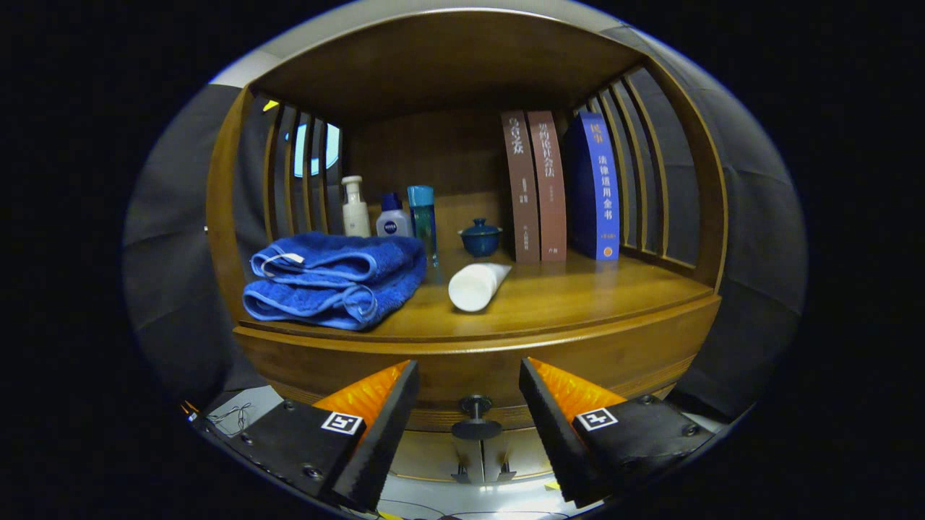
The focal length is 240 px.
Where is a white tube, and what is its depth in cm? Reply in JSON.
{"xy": [477, 286], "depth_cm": 18.2}
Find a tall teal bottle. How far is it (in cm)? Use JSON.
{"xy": [422, 221], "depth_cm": 34.5}
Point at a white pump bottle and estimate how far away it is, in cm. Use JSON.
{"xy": [354, 207], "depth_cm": 34.2}
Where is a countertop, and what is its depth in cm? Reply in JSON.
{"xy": [579, 296], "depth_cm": 19.7}
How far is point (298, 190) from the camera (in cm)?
29.0
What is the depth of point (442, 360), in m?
0.143
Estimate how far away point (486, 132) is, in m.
0.409
